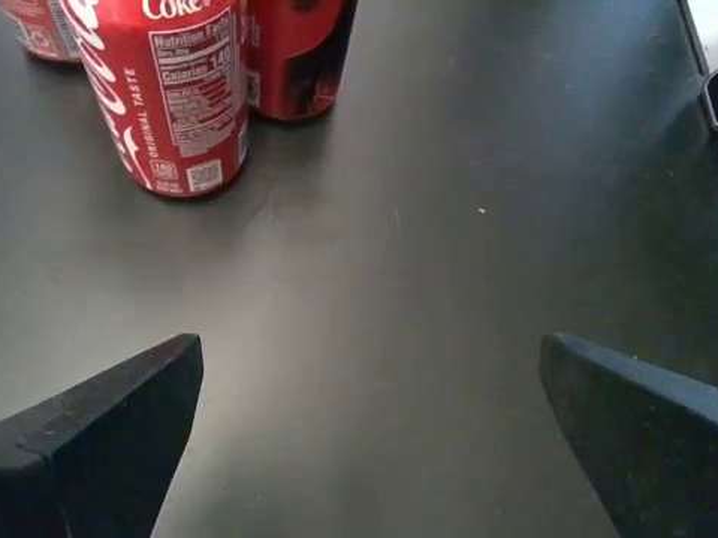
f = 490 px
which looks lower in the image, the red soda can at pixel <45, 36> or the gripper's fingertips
The gripper's fingertips

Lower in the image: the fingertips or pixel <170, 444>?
Pixel <170, 444>

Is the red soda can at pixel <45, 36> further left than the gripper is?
Yes

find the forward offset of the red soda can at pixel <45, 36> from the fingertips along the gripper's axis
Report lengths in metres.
0.184

